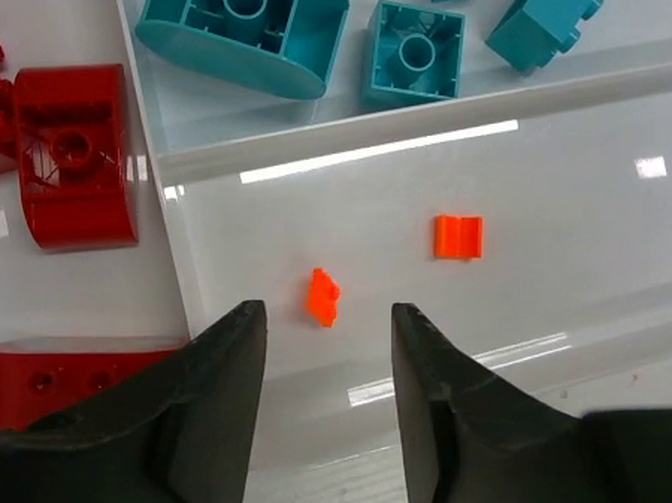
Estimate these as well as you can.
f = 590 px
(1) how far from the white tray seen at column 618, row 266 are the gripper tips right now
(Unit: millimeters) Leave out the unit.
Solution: 146
